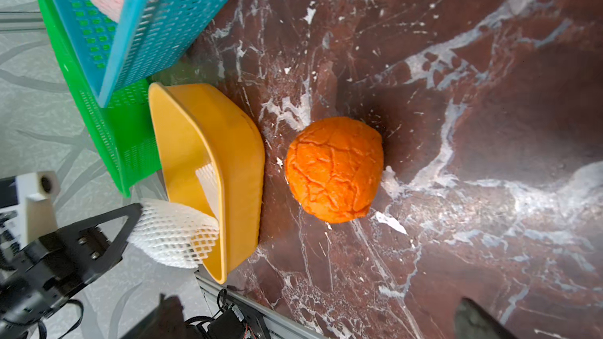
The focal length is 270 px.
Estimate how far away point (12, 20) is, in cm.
63.3
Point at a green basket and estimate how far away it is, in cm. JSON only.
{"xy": [118, 125], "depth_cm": 43.6}
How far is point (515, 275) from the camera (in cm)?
15.6
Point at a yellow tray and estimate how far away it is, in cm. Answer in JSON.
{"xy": [206, 131], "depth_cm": 24.8}
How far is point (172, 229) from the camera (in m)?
0.324
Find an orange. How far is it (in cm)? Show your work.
Location: (334, 161)
Edge pixels: (287, 155), (379, 182)
Apparent size = √((379 - 287)² + (182 - 155)²) = 96 px
Physical size ≈ 6.0 cm
Depth = focal length · physical size / apparent size = 270 · 6.0 / 96 = 16.9 cm
